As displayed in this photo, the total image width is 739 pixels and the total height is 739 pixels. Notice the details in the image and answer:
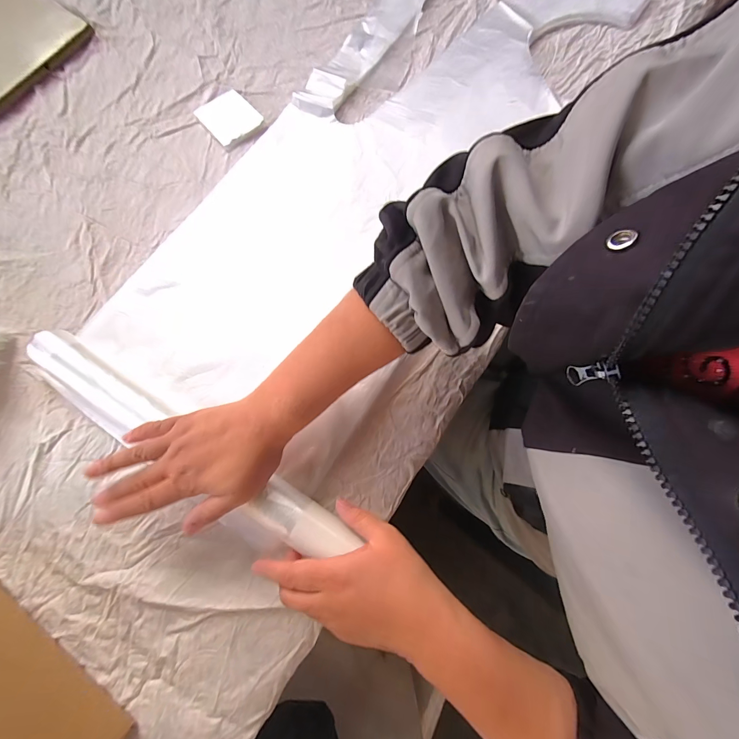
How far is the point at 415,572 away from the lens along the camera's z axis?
24.7 cm

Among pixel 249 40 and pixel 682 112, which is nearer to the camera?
pixel 682 112

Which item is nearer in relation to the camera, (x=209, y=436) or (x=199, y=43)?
(x=209, y=436)

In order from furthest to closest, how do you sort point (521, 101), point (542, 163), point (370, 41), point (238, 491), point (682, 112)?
point (370, 41)
point (521, 101)
point (238, 491)
point (542, 163)
point (682, 112)

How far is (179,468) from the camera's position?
0.259 metres

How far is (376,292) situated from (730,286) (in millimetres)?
168

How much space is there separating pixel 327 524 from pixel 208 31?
0.678 m

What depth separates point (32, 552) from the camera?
0.306 m

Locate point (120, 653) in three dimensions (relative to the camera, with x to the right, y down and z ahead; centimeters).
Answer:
(-21.4, 24.4, 28.7)

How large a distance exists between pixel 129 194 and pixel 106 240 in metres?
0.069

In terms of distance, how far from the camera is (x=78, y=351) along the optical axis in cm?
32.3

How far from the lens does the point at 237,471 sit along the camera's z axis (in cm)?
25.6

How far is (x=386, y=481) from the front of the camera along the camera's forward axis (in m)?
0.324

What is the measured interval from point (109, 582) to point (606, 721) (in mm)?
378

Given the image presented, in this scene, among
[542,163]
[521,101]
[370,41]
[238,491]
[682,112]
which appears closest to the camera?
[682,112]

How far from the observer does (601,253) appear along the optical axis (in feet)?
0.488

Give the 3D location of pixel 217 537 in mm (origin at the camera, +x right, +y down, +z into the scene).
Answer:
(-142, 157, 312)

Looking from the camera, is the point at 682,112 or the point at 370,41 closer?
the point at 682,112

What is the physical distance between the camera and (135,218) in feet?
1.324

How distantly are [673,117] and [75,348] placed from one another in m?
0.463

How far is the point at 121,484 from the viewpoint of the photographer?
271 mm

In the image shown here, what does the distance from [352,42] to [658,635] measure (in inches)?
25.54

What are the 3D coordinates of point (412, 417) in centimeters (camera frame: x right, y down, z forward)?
(4.3, 4.8, 33.4)
